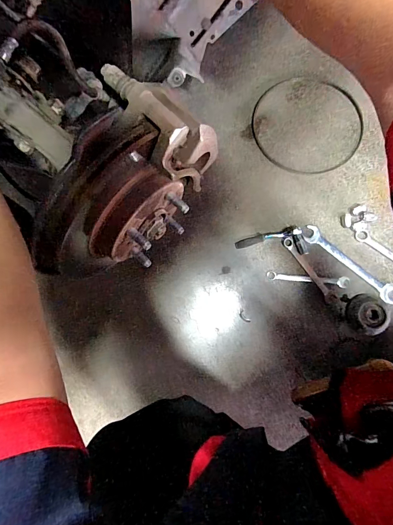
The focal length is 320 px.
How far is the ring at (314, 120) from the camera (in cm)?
76.9
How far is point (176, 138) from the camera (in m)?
0.348
